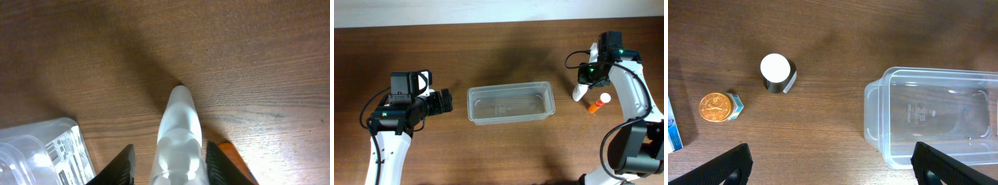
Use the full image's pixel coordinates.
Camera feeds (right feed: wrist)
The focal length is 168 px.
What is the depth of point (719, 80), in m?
0.27
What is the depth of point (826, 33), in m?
0.31
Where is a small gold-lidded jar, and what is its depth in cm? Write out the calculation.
Location: (717, 107)
Edges: (721, 92), (721, 121)
Size in the image = 121 − 92 = 29 px
True size ≈ 3.8 cm
Depth = focal length × true size / size in the image = 168 × 3.8 / 29 = 22.0 cm
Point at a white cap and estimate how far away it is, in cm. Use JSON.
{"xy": [777, 73], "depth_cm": 17.9}
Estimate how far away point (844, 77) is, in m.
0.31
